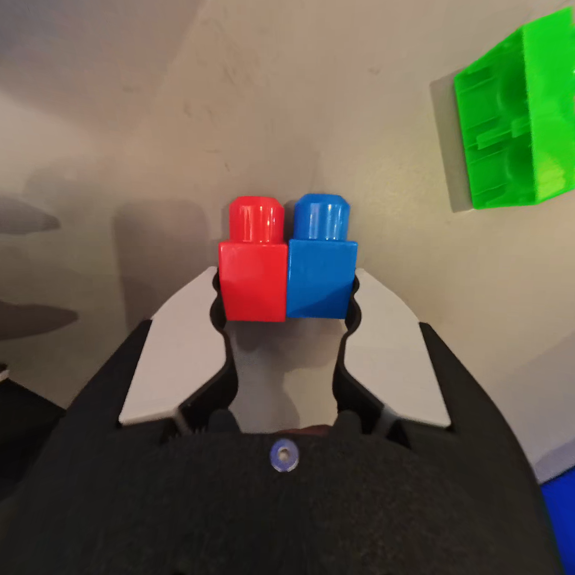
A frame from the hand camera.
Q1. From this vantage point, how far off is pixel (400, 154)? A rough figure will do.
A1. 13 centimeters

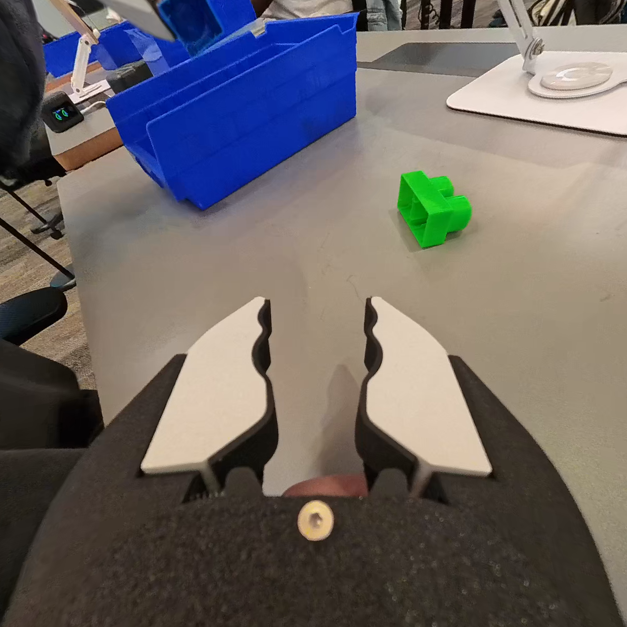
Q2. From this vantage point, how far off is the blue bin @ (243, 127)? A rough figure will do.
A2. 34 centimeters

